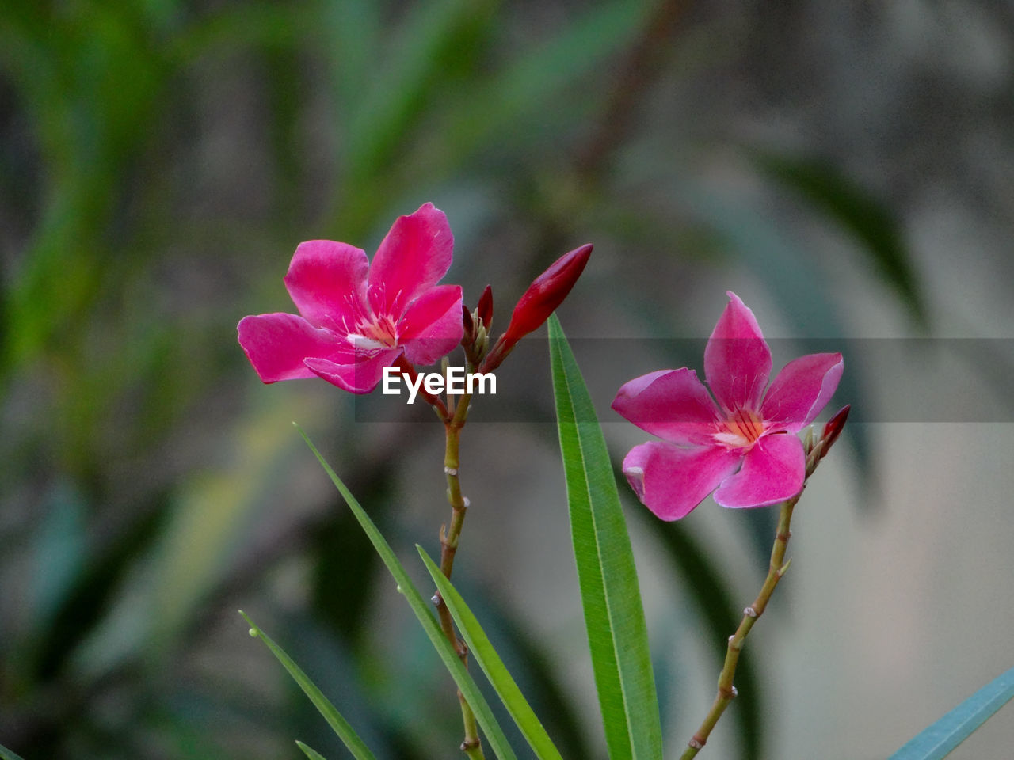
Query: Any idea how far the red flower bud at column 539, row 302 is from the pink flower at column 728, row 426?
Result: Approx. 4.1 centimeters.
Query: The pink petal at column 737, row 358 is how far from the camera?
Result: Approx. 22.5 centimeters.
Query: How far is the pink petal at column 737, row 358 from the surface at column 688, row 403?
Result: Approx. 1.3 centimeters.
